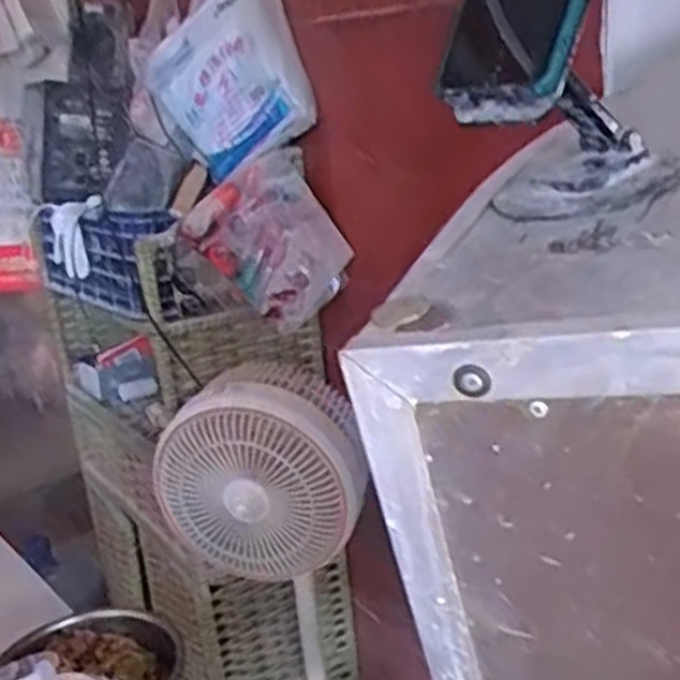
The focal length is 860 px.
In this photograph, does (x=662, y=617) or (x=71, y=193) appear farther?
(x=71, y=193)

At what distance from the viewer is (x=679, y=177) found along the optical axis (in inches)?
16.44

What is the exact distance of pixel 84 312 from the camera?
65.36 inches

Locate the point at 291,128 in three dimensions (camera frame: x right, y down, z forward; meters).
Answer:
(-0.070, -0.304, 1.229)

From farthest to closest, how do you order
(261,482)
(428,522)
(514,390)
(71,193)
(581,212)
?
(71,193), (261,482), (581,212), (428,522), (514,390)

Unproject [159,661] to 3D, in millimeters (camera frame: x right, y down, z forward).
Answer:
(-201, 358, 957)

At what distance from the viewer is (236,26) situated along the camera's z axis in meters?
1.239

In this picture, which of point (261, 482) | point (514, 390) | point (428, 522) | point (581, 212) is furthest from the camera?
point (261, 482)

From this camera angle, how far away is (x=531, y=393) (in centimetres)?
31.8

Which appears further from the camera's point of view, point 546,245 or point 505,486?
point 546,245

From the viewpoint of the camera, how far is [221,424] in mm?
976

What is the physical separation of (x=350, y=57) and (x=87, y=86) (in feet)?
1.520

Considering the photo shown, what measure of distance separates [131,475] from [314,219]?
63.0 cm

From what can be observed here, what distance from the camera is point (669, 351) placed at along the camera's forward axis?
0.290 meters

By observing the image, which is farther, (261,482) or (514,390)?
(261,482)

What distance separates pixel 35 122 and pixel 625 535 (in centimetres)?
152.5

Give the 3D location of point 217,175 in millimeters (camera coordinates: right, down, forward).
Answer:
(-179, -240, 1248)

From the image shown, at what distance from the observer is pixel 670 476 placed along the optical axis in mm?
312

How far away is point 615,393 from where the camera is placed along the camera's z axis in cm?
30.4

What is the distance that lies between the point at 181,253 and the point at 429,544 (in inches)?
36.38

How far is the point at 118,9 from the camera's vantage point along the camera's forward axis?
1438mm

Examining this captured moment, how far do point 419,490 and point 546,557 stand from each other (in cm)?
5.8

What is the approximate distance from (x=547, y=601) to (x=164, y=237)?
951mm
